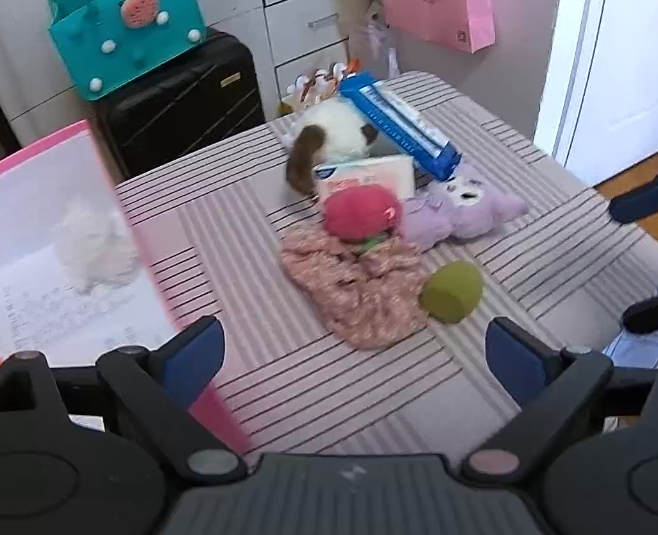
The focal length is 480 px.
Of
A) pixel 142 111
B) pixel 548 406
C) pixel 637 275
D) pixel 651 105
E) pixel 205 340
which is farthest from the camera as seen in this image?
pixel 651 105

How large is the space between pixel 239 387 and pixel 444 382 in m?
0.141

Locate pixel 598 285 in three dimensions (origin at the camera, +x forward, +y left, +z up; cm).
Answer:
(34.7, -21.8, -2.0)

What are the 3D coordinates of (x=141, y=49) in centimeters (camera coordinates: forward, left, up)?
(82.3, 37.7, 41.8)

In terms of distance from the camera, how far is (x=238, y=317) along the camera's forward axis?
36.3cm

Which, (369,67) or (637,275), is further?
(369,67)

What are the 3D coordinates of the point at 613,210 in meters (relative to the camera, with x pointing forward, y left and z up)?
(0.209, -0.142, 0.025)

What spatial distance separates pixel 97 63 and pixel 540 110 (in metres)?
0.925

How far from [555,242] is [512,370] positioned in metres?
0.293

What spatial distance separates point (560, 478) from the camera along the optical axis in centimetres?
5.4

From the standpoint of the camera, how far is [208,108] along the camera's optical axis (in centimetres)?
94.8

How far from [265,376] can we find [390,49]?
1151mm

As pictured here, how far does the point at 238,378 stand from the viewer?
0.331 meters

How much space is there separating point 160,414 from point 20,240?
1.359 feet

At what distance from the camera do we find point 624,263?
14.06 inches

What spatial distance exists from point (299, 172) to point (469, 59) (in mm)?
856

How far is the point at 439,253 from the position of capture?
15.17 inches

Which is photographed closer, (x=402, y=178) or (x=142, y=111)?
(x=402, y=178)

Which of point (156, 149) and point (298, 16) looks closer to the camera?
point (156, 149)

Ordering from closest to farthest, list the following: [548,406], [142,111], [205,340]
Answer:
1. [548,406]
2. [205,340]
3. [142,111]

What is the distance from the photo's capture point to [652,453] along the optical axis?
5.4 cm

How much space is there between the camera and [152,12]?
76.4 cm

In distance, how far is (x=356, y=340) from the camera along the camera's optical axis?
33.0cm
